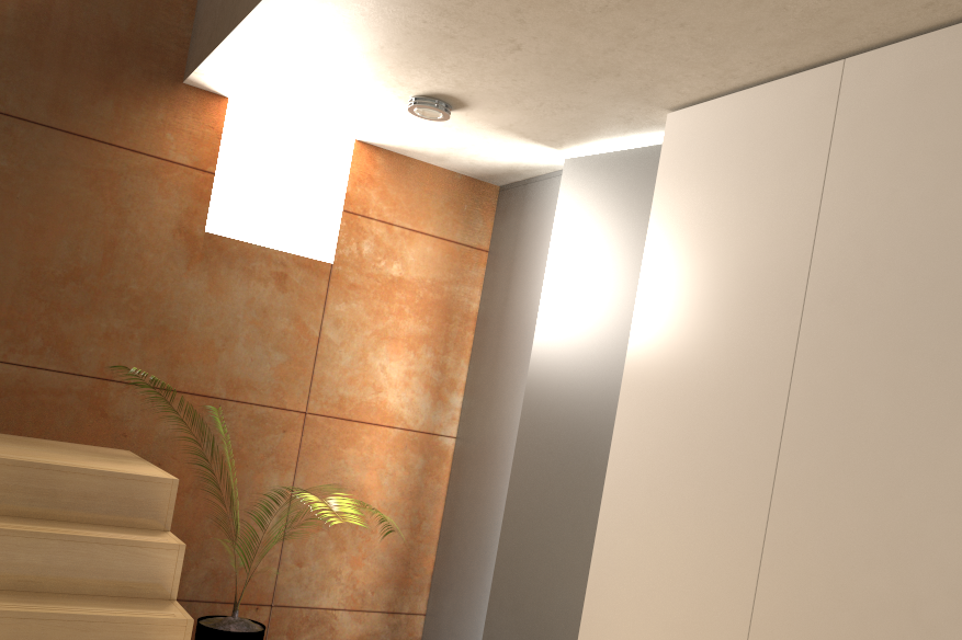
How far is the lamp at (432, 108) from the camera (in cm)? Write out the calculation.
Edges: (408, 104), (451, 112)
True size: about 17.5 cm
Apparent size = sqrt((451 - 408)^2 + (112 - 104)^2) = 44 px
Focal length: about 970 px
Depth = focal length * true size / apparent size = 970 * 17.5 / 44 = 385.8 cm
